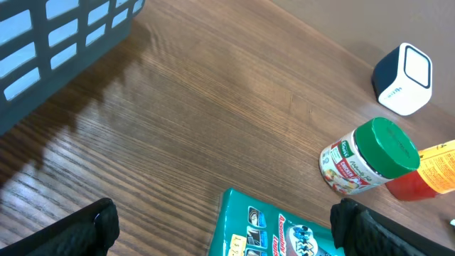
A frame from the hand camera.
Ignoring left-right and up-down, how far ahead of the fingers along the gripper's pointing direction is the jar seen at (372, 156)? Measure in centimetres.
That'd be 13.1 centimetres.

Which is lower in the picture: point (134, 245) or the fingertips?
Point (134, 245) is lower in the picture.

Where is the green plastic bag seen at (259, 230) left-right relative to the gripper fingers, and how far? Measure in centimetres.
It's 2.8 centimetres right.

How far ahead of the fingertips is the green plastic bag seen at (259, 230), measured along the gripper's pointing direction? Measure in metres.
I'd say 0.069 metres.

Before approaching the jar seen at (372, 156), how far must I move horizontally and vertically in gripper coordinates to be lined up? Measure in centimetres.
It's 15.0 centimetres right and 5.9 centimetres down in the gripper's frame.

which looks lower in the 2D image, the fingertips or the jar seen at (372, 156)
In the 2D image, the fingertips appear lower than the jar seen at (372, 156).

